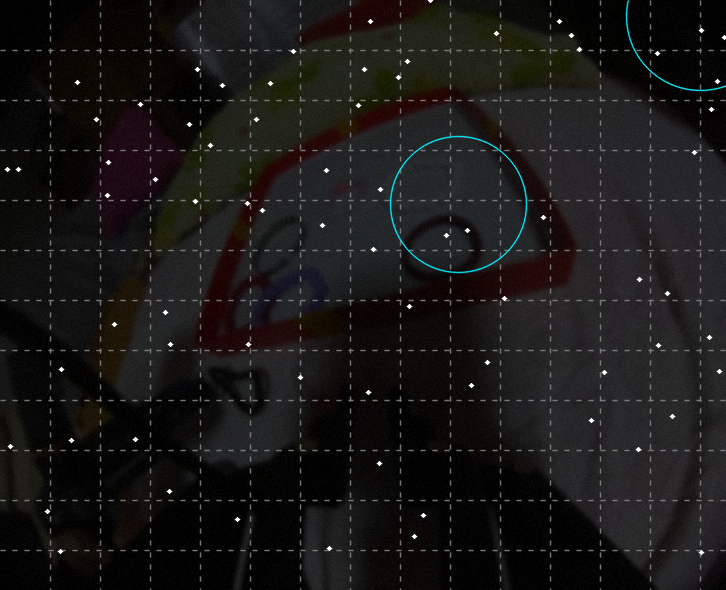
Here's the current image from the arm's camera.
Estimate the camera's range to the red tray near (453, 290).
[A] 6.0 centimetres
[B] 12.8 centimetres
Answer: B
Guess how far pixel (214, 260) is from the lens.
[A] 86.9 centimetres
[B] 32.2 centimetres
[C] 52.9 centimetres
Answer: B
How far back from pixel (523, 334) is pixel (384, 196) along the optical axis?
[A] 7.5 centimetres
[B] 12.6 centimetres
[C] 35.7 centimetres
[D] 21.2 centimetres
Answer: A
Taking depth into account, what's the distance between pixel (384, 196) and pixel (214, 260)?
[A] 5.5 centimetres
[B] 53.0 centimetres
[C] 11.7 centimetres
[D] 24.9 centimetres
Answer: D
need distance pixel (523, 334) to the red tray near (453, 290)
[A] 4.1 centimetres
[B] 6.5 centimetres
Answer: A
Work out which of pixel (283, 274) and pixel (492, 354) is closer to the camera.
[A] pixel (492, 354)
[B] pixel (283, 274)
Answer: A
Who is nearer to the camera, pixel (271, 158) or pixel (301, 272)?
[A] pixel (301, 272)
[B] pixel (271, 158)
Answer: A
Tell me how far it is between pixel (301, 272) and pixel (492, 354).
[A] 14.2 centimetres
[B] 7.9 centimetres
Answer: A
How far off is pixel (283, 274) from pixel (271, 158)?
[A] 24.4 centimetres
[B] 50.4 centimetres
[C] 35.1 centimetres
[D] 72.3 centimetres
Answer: A
